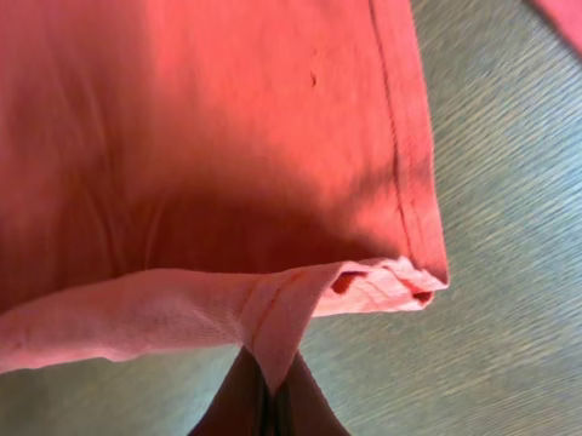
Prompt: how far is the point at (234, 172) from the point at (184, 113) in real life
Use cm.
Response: 3.7 cm

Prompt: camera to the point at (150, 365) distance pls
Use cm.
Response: 24.5 cm

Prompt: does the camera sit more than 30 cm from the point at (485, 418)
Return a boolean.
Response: false

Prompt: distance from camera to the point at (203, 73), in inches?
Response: 7.1 in

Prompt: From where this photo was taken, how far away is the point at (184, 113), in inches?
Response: 7.3 in

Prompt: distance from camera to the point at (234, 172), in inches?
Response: 7.4 in

